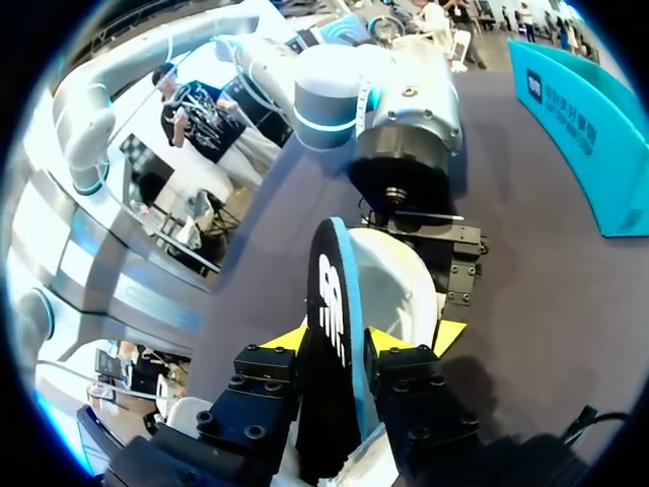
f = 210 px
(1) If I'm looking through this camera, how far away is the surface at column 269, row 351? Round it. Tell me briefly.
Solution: The distance from the camera to the surface at column 269, row 351 is 0.08 m.
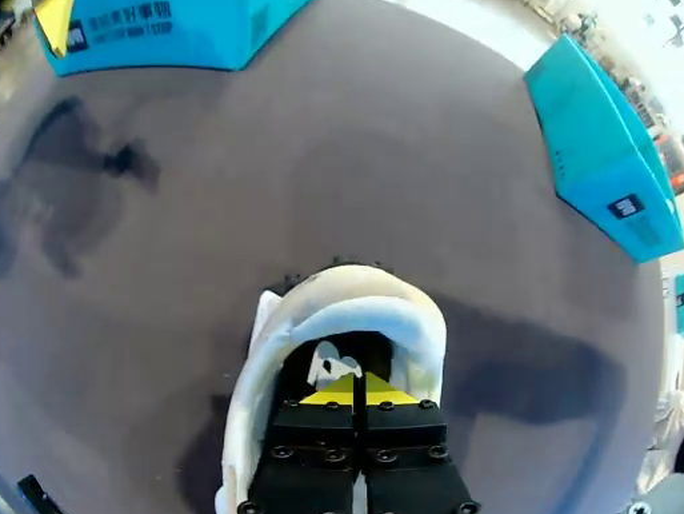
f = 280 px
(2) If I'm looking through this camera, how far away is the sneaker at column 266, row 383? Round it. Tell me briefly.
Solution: The distance from the camera to the sneaker at column 266, row 383 is 0.09 m.
